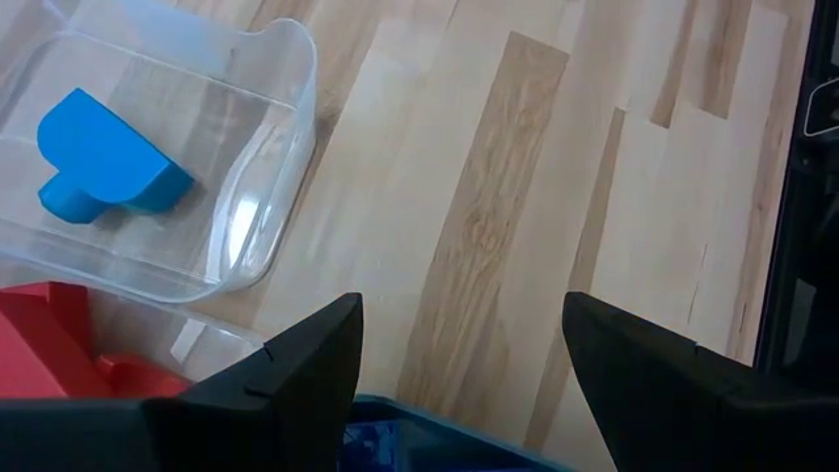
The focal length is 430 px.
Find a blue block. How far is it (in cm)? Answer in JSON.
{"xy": [118, 172], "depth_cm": 21.4}
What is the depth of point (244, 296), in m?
0.249
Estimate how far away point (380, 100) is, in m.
0.280
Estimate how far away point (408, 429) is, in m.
0.229
